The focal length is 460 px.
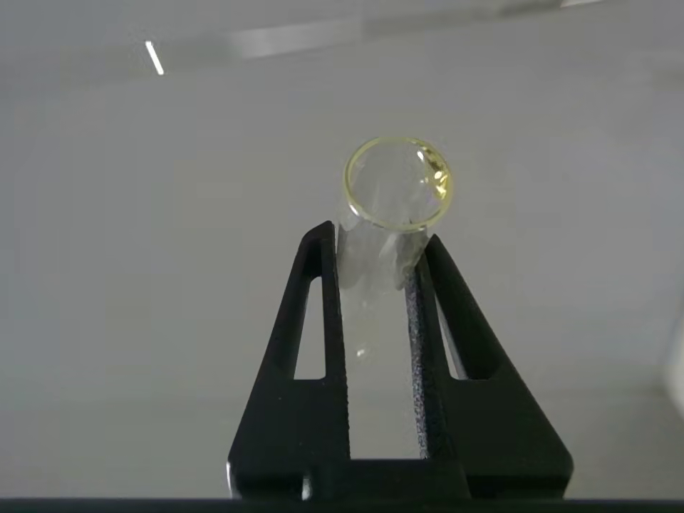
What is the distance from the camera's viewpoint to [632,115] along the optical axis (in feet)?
1.209

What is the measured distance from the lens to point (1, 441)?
0.644 metres

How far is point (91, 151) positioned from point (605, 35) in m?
0.427

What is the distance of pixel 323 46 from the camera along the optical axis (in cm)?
35.1

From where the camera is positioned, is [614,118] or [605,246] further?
[605,246]

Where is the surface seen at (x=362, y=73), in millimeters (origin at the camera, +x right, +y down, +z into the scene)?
(16, -144, 360)

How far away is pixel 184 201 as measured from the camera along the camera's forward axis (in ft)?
1.401

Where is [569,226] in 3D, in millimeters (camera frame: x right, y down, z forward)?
(208, -28, 426)

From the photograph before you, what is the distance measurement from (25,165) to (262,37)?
25.3 centimetres

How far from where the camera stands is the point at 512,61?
35.1cm

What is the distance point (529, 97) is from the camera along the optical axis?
365 millimetres

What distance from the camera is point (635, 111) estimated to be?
0.367 meters

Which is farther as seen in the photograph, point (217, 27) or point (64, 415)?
point (64, 415)

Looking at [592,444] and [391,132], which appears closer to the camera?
[391,132]

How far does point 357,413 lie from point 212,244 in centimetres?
28.7

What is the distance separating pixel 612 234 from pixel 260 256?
1.092 feet

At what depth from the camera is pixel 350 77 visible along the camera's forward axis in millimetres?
362
